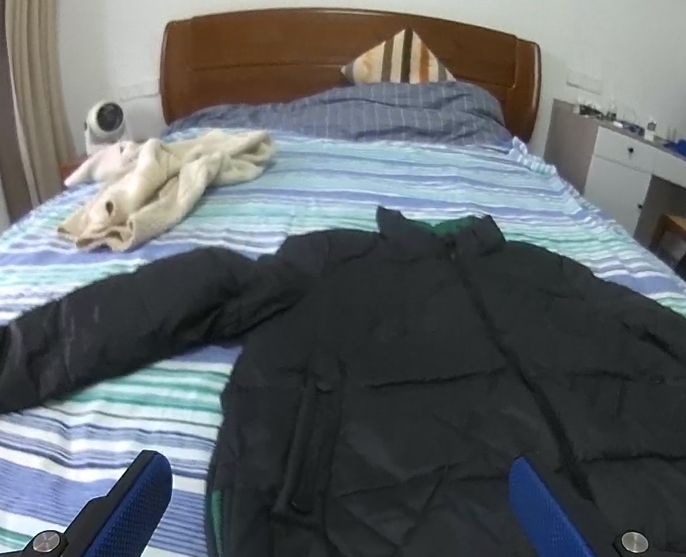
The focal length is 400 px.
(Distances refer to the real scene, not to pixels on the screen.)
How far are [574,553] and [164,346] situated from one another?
1.230 ft

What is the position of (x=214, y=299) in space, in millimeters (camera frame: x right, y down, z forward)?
(-132, 19, 404)

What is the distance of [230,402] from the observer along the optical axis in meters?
0.289

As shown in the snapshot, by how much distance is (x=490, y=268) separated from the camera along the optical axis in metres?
0.542

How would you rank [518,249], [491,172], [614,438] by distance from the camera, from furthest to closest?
1. [491,172]
2. [518,249]
3. [614,438]

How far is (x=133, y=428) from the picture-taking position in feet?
0.949

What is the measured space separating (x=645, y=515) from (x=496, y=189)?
953 mm

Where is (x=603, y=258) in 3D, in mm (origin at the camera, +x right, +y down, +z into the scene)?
(504, -57, 676)

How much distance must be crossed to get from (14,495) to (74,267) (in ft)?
1.277

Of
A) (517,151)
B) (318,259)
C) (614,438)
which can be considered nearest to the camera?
(614,438)

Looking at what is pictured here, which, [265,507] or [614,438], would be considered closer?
[265,507]

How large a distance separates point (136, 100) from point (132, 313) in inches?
75.70

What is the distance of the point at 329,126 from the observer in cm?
151.5

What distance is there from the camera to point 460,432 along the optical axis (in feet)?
0.868

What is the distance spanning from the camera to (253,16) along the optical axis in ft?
5.105

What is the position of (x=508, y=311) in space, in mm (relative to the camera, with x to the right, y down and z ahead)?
(191, 34, 441)

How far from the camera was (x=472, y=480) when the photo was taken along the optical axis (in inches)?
8.80

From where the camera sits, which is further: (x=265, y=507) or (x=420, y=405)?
(x=420, y=405)

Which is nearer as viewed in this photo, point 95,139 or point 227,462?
point 227,462

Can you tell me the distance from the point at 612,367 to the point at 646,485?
15.9 cm

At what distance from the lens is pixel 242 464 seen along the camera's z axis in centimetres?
22.8

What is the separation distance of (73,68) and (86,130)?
0.488m

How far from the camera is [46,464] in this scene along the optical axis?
0.242 m
